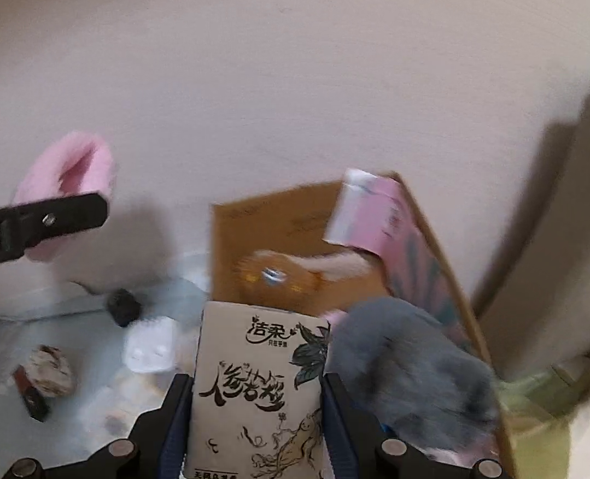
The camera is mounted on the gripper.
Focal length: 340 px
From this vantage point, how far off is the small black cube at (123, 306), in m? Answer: 0.319 metres
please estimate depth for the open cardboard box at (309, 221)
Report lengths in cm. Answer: 29.9 centimetres
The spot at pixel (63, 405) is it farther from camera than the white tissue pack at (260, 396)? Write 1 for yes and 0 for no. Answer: 1
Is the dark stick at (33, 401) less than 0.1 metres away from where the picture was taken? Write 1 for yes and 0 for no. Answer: 0
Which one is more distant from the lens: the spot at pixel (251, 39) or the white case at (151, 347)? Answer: the white case at (151, 347)
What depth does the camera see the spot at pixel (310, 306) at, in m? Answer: 0.314 metres
